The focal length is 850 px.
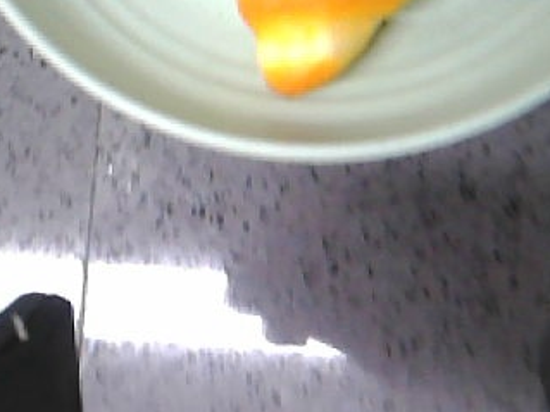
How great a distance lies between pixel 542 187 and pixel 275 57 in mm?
74

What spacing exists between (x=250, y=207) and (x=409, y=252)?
4.2 centimetres

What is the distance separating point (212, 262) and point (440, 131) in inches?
2.83

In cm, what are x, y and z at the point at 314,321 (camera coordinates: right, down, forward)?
(1.0, 2.9, 21.9)

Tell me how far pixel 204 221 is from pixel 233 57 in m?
0.044

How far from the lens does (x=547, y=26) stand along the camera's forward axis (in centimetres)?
19.1

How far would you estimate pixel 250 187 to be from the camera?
0.723ft

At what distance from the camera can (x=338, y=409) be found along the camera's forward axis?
0.716ft

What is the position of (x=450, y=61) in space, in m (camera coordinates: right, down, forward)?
(0.042, -0.035, 0.200)

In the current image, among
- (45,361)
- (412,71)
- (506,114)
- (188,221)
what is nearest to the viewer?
(45,361)

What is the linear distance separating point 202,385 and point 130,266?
3.6 centimetres

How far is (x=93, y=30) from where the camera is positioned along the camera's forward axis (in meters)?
0.206

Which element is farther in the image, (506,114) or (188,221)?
(188,221)

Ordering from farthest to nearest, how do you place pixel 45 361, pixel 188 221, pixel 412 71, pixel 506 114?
1. pixel 188 221
2. pixel 412 71
3. pixel 506 114
4. pixel 45 361

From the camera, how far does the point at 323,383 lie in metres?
0.219

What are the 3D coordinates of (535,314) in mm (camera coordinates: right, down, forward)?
(63, 26, 210)

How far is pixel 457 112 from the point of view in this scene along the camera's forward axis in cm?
18.5

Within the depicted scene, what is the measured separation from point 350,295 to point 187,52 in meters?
0.074

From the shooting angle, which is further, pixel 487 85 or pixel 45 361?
pixel 487 85

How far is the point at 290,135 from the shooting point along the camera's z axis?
0.630ft

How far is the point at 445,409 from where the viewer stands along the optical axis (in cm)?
21.4

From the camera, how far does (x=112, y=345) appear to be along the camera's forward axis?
0.747 ft
